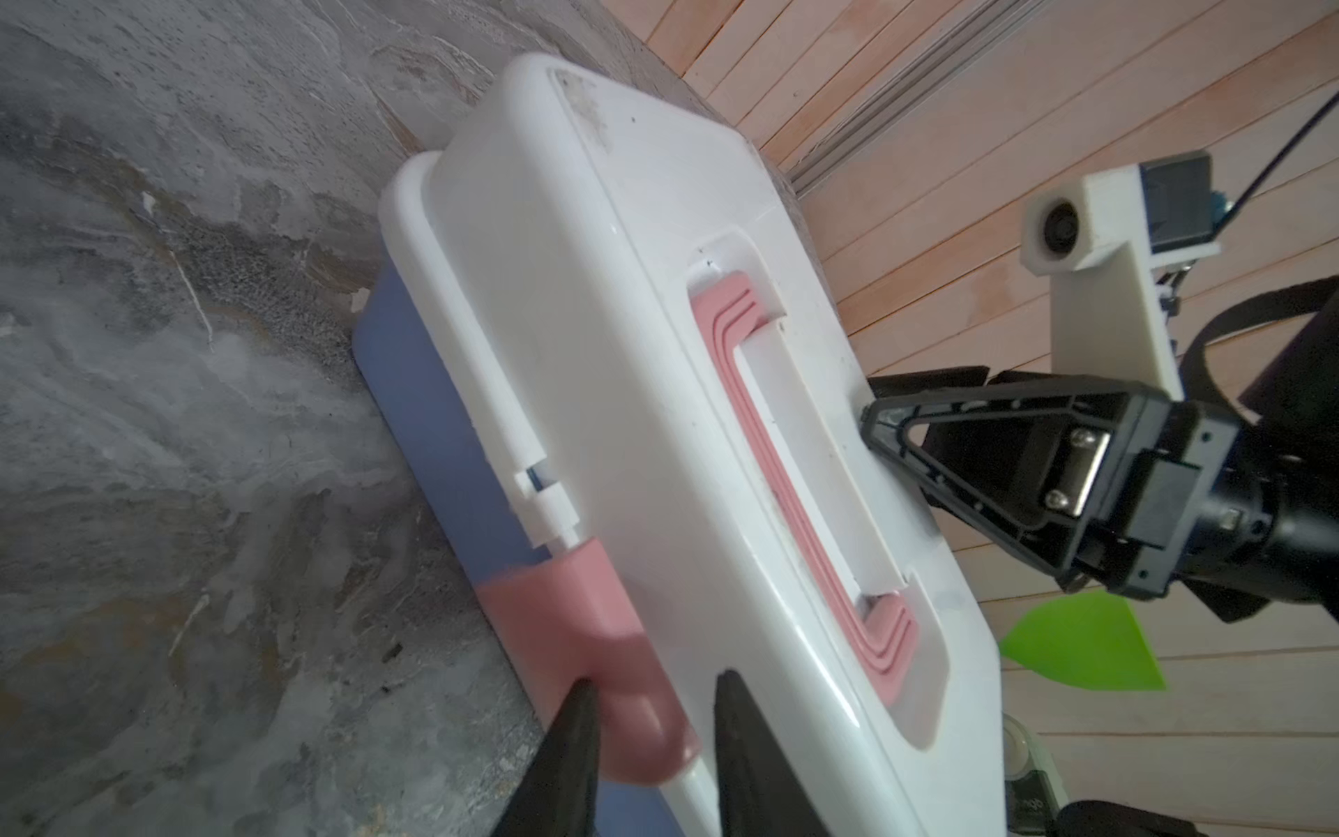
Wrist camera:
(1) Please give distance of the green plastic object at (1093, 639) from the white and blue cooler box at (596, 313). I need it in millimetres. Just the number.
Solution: 566
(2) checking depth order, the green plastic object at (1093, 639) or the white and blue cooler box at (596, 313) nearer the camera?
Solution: white and blue cooler box
